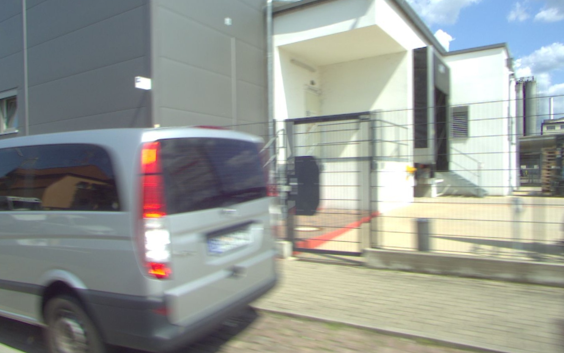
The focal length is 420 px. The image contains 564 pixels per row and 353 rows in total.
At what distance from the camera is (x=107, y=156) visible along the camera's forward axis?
2859 millimetres

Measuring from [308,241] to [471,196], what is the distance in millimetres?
12299

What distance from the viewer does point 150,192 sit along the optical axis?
106 inches

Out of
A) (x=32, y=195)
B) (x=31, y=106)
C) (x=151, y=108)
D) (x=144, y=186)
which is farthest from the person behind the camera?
(x=31, y=106)

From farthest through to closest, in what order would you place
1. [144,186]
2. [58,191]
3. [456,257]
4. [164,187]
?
[456,257] → [58,191] → [164,187] → [144,186]

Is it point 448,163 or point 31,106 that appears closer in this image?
point 31,106

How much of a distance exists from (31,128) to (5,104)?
2.06 m

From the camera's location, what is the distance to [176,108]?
8752mm

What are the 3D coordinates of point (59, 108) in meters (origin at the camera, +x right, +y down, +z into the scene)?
(-5.57, -1.62, 9.95)

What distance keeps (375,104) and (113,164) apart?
1182 centimetres

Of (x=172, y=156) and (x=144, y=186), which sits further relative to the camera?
(x=172, y=156)

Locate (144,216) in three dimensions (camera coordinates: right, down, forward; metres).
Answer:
(-0.87, 0.24, 2.57)

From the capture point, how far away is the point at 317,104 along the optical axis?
14.5m

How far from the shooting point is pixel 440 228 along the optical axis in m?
8.88

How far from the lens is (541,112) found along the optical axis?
200 inches

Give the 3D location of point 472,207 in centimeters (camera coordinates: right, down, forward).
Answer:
(524, 82, 1207)

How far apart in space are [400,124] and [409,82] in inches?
48.9

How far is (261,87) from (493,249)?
7088mm

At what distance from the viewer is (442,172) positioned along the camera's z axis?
52.3ft

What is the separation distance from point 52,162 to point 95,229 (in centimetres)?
223

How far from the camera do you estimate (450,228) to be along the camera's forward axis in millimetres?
8824

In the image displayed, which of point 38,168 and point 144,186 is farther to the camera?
point 38,168

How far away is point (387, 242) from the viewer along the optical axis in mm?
7705
